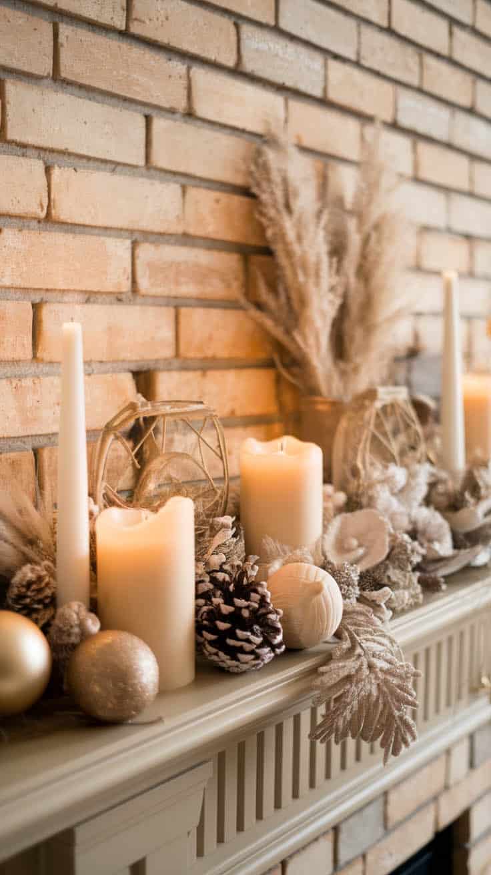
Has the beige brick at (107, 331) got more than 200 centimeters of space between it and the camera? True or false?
false
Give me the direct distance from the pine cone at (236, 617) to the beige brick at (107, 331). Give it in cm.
about 36.4 centimeters
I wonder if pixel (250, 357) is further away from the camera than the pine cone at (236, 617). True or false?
true
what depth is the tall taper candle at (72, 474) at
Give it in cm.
about 98.1 centimeters
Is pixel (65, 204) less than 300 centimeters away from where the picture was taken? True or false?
true
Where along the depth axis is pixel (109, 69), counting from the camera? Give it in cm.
about 119.5 centimeters
